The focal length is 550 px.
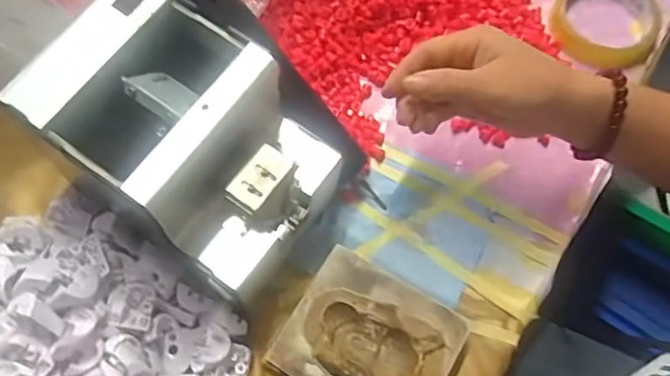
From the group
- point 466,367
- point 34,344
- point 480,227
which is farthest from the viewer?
point 480,227

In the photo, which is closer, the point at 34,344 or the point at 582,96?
the point at 34,344

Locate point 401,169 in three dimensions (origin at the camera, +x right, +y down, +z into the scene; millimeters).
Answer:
(55, -14, 478)

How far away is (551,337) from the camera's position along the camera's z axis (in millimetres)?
513

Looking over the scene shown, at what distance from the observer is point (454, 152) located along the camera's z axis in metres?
0.50

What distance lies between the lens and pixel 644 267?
833mm

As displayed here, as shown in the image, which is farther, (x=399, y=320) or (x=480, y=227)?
(x=480, y=227)

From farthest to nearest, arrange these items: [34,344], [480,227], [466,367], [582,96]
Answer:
[480,227], [466,367], [582,96], [34,344]

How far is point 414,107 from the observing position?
0.40 meters

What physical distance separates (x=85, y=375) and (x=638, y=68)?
1.763ft

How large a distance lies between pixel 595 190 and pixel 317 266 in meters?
0.24

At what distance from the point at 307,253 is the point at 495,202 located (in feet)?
0.54

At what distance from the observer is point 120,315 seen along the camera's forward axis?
0.37 m

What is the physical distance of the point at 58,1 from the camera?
42.1 cm

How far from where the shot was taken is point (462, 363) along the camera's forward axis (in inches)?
16.73

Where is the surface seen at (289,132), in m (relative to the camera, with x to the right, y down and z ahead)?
(-0.034, -0.040, 0.404)

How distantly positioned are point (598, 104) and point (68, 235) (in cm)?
39.0

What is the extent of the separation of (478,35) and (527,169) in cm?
15.5

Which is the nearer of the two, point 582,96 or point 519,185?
point 582,96

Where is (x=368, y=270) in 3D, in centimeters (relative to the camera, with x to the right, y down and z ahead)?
(2.4, 6.3, 41.7)

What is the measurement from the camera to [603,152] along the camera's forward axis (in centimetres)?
41.1

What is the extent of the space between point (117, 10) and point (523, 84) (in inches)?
10.30

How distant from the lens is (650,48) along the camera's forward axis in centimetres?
54.5
